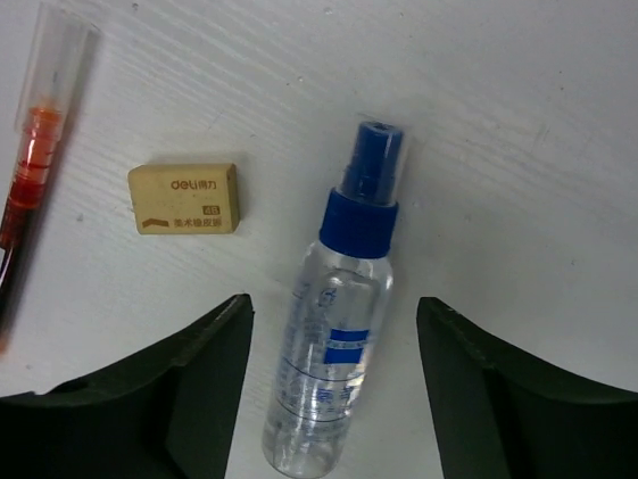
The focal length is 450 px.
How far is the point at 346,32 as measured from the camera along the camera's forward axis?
13.4cm

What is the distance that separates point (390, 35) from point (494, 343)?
0.306 feet

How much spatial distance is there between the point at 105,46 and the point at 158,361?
0.340ft

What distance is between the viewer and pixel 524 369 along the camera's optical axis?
3.25 inches

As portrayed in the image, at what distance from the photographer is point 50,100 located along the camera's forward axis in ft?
0.482

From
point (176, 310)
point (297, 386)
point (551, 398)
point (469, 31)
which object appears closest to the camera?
point (551, 398)

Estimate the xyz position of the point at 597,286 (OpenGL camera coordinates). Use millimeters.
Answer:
(102, -17, -160)

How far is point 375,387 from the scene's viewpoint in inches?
7.14

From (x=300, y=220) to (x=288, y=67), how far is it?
0.164ft

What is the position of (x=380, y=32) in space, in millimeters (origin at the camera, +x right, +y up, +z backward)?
(18, 62, -134)

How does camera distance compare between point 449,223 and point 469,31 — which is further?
point 449,223

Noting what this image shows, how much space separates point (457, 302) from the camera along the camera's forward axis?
16.5cm

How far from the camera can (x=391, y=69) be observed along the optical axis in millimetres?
137

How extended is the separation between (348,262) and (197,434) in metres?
0.065

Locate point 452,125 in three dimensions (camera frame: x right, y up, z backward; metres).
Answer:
(0.043, 0.036, -0.142)

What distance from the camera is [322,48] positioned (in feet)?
0.448

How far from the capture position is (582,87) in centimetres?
13.6

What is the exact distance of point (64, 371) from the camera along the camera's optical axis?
18.7 cm

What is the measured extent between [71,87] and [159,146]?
1.28 inches

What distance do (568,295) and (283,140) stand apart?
117 millimetres

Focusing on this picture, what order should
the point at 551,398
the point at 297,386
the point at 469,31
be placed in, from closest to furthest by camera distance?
the point at 551,398
the point at 469,31
the point at 297,386

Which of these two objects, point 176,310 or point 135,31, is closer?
point 135,31
